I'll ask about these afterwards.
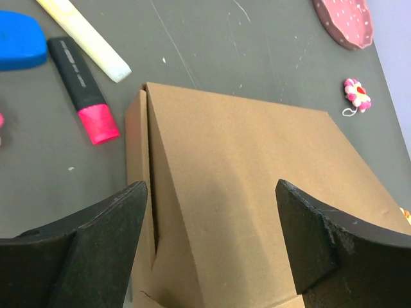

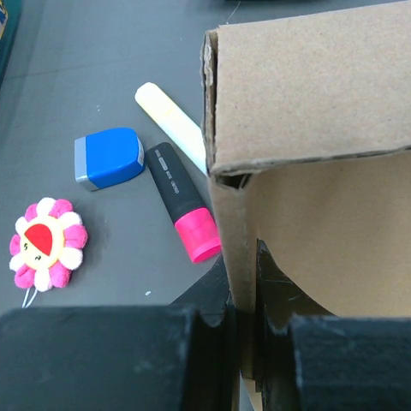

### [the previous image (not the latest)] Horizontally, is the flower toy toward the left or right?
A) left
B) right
B

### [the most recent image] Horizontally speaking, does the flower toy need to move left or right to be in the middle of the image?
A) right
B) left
A

